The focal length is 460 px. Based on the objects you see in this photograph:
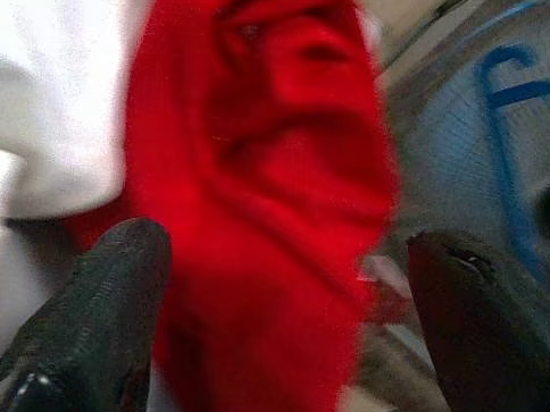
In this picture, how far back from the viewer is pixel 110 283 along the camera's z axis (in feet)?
0.231

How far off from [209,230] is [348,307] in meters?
0.054

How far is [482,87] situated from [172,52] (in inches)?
20.05

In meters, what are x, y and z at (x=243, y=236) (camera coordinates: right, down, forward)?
(-0.011, 0.011, 0.161)

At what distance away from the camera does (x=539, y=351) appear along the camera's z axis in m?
0.065

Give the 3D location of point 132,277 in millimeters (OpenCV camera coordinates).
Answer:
(-24, 12, 75)

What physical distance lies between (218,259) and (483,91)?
53.0cm

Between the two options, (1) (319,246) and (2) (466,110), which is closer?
(1) (319,246)

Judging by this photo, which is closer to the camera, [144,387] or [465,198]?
[144,387]

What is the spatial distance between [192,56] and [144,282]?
115 mm

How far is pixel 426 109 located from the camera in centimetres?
61.1

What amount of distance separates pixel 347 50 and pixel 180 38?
0.063m

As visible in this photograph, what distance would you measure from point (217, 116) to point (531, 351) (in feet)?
0.446

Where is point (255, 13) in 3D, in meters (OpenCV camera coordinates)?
(-0.008, -0.073, 0.175)

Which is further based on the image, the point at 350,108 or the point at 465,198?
the point at 465,198

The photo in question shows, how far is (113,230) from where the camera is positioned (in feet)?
0.290

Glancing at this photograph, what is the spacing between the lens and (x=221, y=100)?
0.177m

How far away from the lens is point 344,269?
0.158m

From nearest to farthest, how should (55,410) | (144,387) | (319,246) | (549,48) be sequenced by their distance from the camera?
1. (55,410)
2. (144,387)
3. (319,246)
4. (549,48)

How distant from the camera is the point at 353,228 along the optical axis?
0.563ft

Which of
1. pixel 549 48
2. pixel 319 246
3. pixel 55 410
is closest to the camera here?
pixel 55 410

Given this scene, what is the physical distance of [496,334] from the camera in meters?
0.073

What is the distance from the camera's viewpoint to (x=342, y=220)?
0.170m
